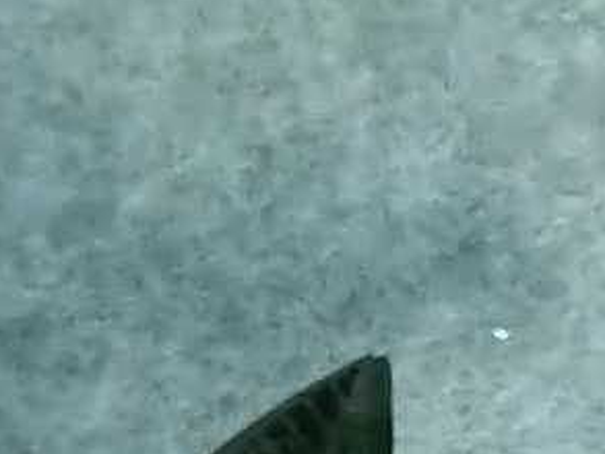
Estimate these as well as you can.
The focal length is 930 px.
- Looking at this photo, what's the depth of point (141, 139), in inches?
- Point (141, 139) sits 6.1in from the camera.
- Looking at this photo, what's the depth of point (484, 275), in inches?
- Point (484, 275) sits 5.9in from the camera.
- Looking at this photo, what's the depth of point (513, 217), in inches?
- Point (513, 217) sits 5.8in from the camera.
